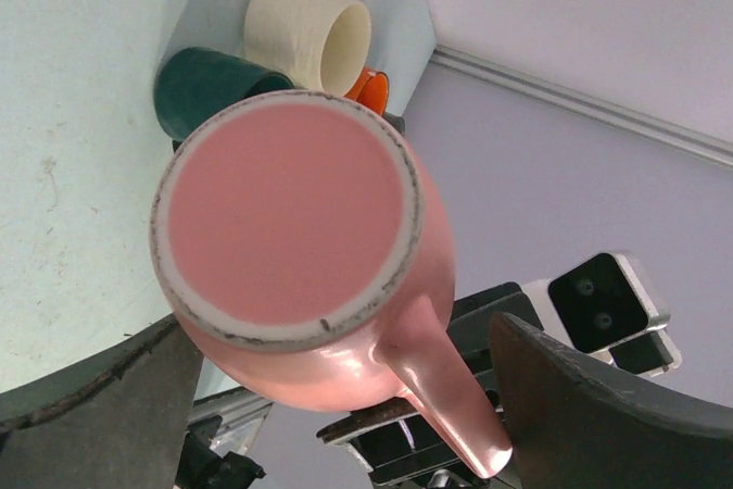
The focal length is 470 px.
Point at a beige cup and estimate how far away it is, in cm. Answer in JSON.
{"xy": [305, 35], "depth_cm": 40.0}
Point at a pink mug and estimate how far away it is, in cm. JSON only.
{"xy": [302, 247], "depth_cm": 8.7}
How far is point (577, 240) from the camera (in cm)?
81.6
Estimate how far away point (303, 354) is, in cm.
8.4
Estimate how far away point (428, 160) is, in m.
0.905
